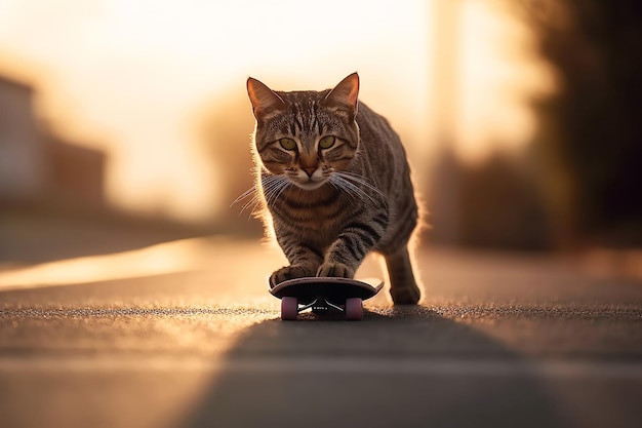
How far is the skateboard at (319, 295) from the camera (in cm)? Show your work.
Edge pixels: (268, 290), (381, 290)
Actual span: about 38.5 cm
Span in the image = 381 - 268 = 113 px
Focal length: about 890 px
Distance = focal length * actual span / span in the image = 890 * 38.5 / 113 = 303.2 cm
